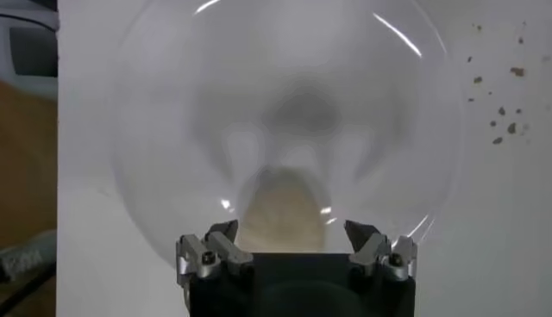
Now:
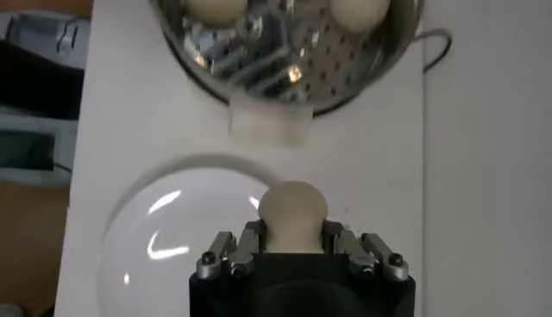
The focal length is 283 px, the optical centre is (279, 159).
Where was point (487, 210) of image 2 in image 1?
out of view
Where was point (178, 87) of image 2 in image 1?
out of view
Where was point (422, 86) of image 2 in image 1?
out of view
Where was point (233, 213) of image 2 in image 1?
[325, 40]
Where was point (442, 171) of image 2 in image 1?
out of view
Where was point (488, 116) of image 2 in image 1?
out of view
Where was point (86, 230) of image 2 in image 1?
[90, 70]
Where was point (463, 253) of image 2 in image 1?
out of view
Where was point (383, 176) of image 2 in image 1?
out of view
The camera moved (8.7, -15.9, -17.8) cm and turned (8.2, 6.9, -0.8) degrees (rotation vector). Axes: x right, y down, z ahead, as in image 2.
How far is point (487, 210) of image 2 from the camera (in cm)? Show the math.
In image 1: out of view, so can't triangulate
Depth by eye ≈ 38.5 cm
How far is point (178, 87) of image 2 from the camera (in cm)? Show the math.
In image 1: out of view, so can't triangulate
Depth by eye ≈ 46.7 cm
